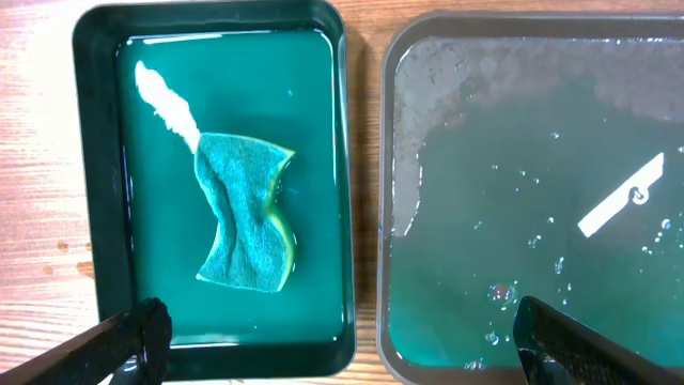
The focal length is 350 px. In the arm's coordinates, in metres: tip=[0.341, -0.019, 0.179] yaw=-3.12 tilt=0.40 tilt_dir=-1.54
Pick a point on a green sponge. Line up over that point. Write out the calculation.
Green sponge: pixel (248, 219)
Spot straight below the gripper: (343, 224)
Gap right in the picture ≈ -0.069 m
Gap up in the picture ≈ 0.004 m
Picture right, in the arm's axes = (cos(yaw), sin(yaw)) = (cos(-3.12), sin(-3.12)) = (-1.000, -0.022)
Picture up, in the arm's axes = (-sin(yaw), cos(yaw)) = (0.022, -1.000)
Move = gap right * picture right + gap up * picture up = -0.069 * (-1.000, -0.022) + 0.004 * (0.022, -1.000) = (0.069, -0.002) m
New position = tip + move = (0.341, -0.019) + (0.069, -0.002) = (0.410, -0.021) m
Distance to move = sqrt(0.069^2 + (-0.002)^2) = 0.069 m
Lined up before the move (within 0.02 m)? 0.069 >= 0.02, so no
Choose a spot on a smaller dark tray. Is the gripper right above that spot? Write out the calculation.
Smaller dark tray: pixel (102, 160)
Spot straight below the gripper: (343, 224)
Gap right in the picture ≈ -0.179 m
Gap up in the picture ≈ 0.047 m
Picture right, in the arm's axes = (cos(yaw), sin(yaw)) = (cos(-3.12), sin(-3.12)) = (-1.000, -0.022)
Picture up, in the arm's axes = (-sin(yaw), cos(yaw)) = (0.022, -1.000)
Move = gap right * picture right + gap up * picture up = -0.179 * (-1.000, -0.022) + 0.047 * (0.022, -1.000) = (0.180, -0.043) m
New position = tip + move = (0.341, -0.019) + (0.180, -0.043) = (0.521, -0.062) m
Distance to move = sqrt(0.180^2 + (-0.043)^2) = 0.185 m
Lined up (within 0.02 m)? 0.185 >= 0.02, so no
